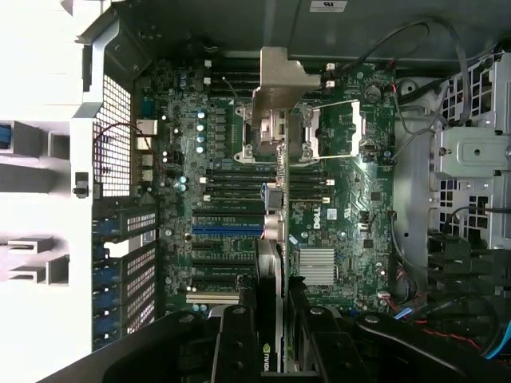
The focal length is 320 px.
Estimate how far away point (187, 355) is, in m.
0.095
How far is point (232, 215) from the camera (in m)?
0.376
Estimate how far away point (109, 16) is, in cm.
24.0
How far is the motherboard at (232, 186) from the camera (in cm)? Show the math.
Actual size ≈ 29.9 cm
Edges: (144, 187), (392, 186)
Size in pixels = √((392 − 144)² + (187 − 186)²) = 248 px
Depth = focal length × actual size / size in pixels = 320 × 29.9 / 248 = 38.6 cm
